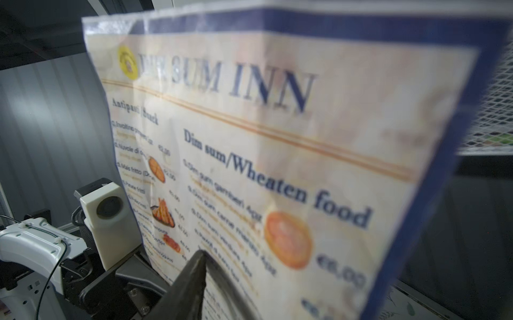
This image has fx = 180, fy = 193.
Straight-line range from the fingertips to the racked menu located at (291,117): 8cm.
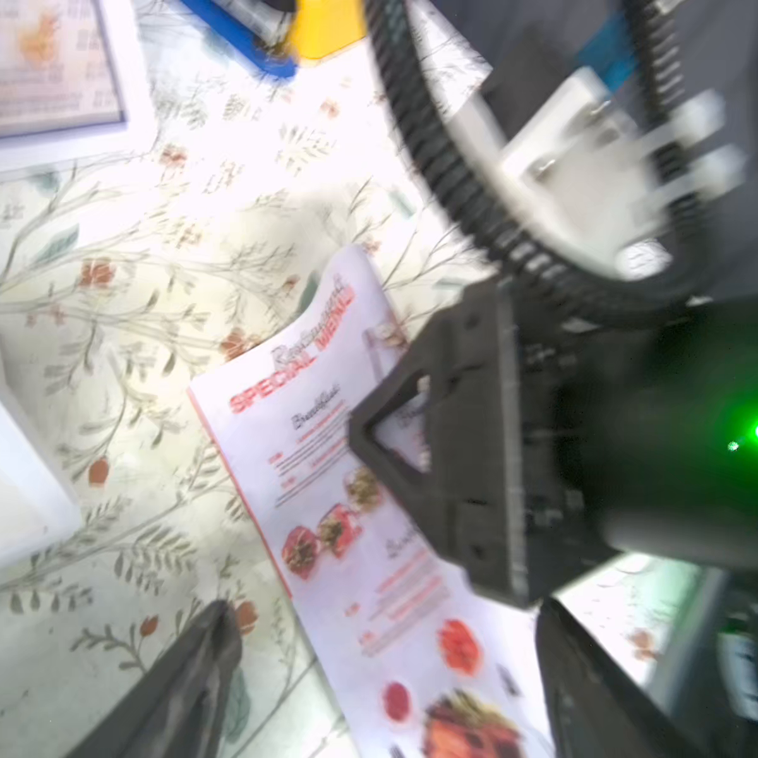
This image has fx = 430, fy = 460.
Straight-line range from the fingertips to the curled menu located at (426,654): 11cm.
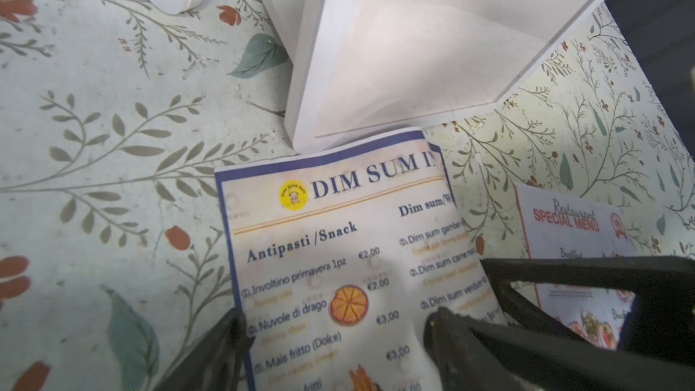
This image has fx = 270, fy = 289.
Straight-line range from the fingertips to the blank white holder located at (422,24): 10cm.
